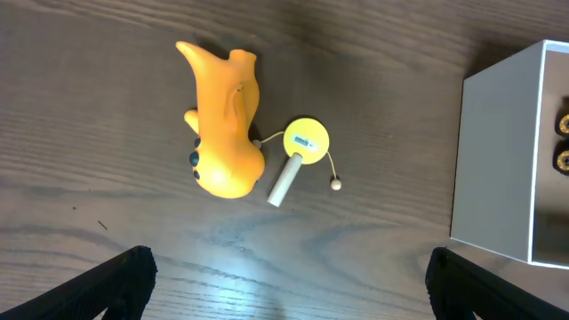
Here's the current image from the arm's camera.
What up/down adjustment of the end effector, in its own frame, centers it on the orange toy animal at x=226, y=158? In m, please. 0.037 m down
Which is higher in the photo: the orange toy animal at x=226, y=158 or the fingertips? the orange toy animal at x=226, y=158
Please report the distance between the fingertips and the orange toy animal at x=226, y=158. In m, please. roughly 0.169 m
